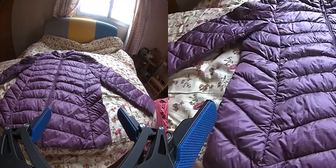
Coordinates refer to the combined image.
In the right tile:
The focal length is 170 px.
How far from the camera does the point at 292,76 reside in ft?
1.004

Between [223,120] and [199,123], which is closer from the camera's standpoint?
[199,123]

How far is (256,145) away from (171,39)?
1.382 feet

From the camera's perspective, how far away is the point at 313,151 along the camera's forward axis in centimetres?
19.9

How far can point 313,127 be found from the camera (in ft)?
0.729

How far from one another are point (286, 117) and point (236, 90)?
0.304ft

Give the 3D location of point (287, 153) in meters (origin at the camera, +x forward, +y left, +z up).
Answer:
(0.207, -0.044, -0.095)

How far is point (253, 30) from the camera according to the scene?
41.3 cm

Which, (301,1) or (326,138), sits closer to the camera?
(326,138)

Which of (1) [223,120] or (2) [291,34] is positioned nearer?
(1) [223,120]

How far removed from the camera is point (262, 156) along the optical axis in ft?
0.691

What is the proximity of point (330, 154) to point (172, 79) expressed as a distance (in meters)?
0.344

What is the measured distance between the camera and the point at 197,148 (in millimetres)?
94

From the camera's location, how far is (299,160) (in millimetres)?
197

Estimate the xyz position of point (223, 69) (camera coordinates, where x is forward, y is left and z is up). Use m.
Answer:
(0.350, 0.062, 0.030)

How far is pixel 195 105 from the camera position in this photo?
0.987ft

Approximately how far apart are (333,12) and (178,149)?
1.792 ft
